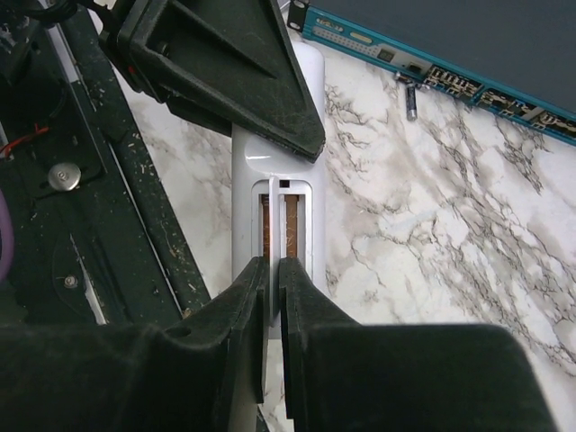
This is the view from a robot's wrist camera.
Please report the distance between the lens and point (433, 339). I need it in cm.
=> 3.3
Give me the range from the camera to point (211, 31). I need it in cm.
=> 13.5
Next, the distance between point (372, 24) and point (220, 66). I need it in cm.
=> 29.4
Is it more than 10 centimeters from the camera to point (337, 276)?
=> Yep
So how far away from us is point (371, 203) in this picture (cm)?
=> 37.4
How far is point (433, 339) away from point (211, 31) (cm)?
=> 13.9
